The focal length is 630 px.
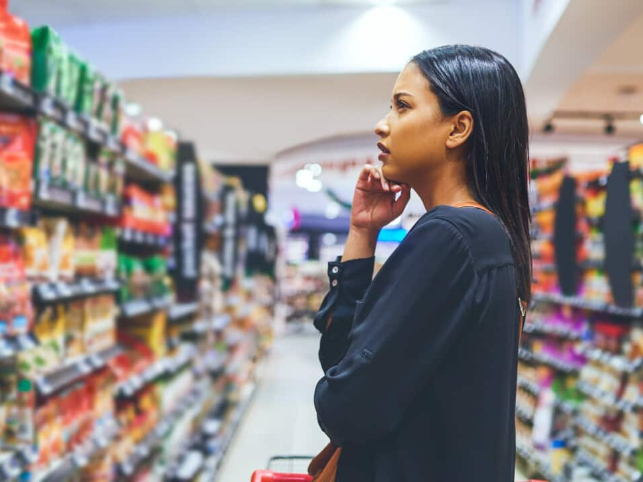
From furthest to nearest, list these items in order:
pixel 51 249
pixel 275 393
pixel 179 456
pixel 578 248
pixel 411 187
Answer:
pixel 275 393
pixel 578 248
pixel 179 456
pixel 51 249
pixel 411 187

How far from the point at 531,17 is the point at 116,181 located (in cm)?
354

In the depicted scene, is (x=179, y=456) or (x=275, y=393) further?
(x=275, y=393)

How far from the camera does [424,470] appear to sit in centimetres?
91

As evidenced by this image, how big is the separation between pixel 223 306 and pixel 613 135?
7.40 metres

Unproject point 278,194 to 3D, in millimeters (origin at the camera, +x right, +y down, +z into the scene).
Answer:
(-1256, -1356, 18247)

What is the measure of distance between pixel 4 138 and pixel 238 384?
5.30m

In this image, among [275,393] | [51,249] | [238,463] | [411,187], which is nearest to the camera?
[411,187]

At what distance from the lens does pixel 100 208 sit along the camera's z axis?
2874 mm

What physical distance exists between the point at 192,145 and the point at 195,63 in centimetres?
203

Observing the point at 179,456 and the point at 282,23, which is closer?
the point at 179,456

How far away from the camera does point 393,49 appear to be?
18.1 feet

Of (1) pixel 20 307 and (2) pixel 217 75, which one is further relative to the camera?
(2) pixel 217 75

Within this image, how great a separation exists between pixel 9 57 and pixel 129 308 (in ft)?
5.48

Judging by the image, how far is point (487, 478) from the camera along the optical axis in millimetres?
905

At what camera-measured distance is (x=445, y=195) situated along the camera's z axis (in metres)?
1.03

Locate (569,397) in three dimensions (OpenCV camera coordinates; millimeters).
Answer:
(2301, 1450, 5753)

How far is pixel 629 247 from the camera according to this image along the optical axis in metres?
4.20

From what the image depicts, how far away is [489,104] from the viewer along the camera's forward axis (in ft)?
3.26

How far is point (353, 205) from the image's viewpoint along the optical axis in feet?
3.81

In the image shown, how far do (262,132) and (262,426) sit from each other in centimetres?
412

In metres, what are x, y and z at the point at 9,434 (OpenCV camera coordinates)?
(-1.07, 0.66, 2.17)

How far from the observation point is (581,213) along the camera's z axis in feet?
17.7
